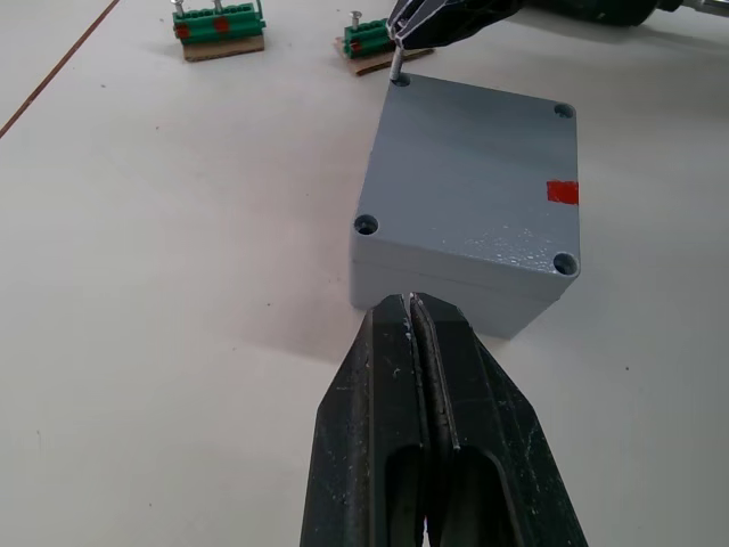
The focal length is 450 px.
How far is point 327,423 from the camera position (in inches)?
2.55

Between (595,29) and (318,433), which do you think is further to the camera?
(595,29)

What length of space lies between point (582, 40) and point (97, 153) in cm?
29.3

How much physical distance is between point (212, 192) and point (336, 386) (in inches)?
6.52

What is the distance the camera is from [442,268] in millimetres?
141

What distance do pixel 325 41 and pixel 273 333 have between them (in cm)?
18.3

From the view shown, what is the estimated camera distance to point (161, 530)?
0.482ft

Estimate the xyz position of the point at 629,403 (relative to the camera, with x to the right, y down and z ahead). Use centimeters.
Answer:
(10.2, 5.1, 17.2)

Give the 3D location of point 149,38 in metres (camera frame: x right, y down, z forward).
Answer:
(-0.124, -0.135, 0.256)

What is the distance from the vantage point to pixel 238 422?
0.164 meters

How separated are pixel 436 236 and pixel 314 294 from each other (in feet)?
0.228

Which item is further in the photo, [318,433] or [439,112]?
[439,112]

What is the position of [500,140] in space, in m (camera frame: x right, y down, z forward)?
(0.048, -0.047, 0.159)

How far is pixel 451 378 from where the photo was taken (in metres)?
0.066

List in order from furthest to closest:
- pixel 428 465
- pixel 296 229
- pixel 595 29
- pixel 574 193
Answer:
pixel 595 29 → pixel 296 229 → pixel 574 193 → pixel 428 465

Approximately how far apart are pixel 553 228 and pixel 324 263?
94mm

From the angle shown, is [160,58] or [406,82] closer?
[406,82]

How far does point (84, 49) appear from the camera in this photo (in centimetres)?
24.9

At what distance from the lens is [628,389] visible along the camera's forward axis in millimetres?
175

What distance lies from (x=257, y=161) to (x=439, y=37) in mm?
103

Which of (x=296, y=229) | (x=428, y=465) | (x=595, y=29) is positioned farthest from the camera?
(x=595, y=29)

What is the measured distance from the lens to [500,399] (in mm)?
66

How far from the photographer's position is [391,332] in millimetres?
76
